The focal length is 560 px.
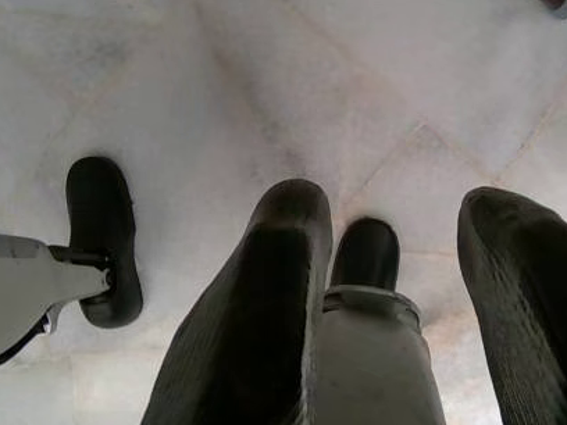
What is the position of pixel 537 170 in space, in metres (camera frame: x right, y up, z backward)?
(0.293, 0.048, -0.620)

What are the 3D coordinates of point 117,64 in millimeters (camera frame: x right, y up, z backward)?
(-198, 178, -681)

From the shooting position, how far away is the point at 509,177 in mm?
624

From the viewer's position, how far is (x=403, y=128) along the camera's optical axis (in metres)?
0.638

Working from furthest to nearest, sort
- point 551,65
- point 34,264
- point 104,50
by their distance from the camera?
point 104,50
point 551,65
point 34,264

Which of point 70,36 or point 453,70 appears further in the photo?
point 70,36

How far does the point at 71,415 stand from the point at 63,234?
219mm

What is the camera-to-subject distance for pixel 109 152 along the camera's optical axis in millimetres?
690

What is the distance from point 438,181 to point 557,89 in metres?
0.175

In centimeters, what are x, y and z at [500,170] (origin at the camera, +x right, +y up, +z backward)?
(25.1, 4.8, -62.5)

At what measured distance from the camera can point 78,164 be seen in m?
0.680

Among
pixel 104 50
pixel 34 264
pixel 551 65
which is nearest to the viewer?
pixel 34 264

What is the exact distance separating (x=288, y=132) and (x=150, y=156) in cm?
16.7

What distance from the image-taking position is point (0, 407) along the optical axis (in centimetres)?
73.6

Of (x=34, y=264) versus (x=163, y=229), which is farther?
(x=163, y=229)

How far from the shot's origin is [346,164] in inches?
25.61

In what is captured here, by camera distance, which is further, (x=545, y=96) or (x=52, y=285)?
(x=545, y=96)

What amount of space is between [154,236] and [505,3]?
19.53 inches

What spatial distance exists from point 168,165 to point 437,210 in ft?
1.052

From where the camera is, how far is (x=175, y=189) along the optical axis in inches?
26.86

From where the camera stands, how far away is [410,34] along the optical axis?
0.629 meters

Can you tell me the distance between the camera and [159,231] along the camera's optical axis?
27.13 inches

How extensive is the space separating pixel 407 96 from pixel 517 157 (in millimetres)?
145
